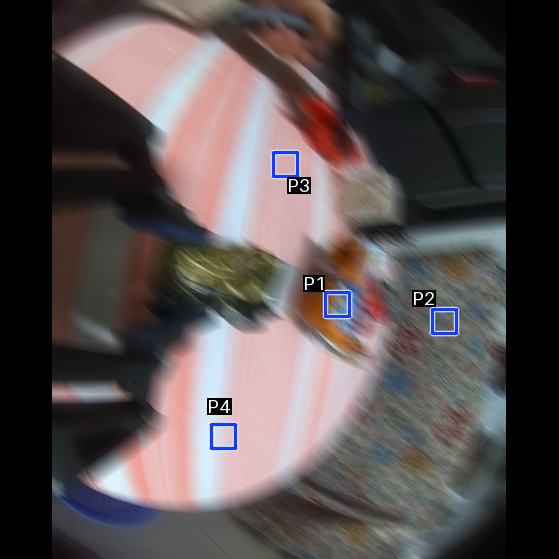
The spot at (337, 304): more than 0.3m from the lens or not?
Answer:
no
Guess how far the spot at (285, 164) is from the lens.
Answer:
0.179m
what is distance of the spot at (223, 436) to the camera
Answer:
0.142m
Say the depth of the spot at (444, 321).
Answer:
0.498m
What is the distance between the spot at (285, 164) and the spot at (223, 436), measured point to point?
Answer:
0.246m
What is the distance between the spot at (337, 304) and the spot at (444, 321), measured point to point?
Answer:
0.623m
